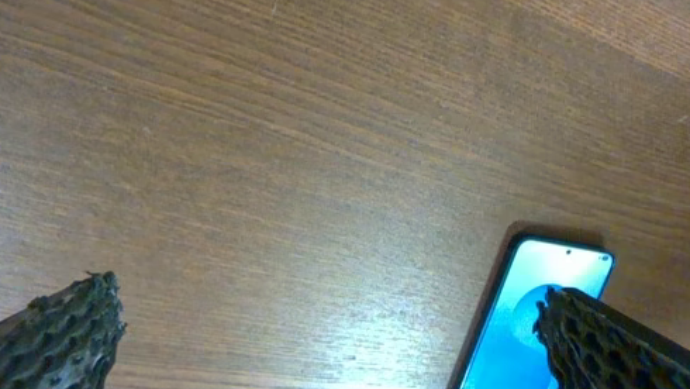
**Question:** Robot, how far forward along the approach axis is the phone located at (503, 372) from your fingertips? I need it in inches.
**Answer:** Estimated 5 inches.

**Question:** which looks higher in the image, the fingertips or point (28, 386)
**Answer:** In the image, the fingertips appear higher than point (28, 386).

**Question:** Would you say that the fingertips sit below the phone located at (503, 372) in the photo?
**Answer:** No.

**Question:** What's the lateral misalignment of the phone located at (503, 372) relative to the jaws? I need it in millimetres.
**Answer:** Close to 109 millimetres right.

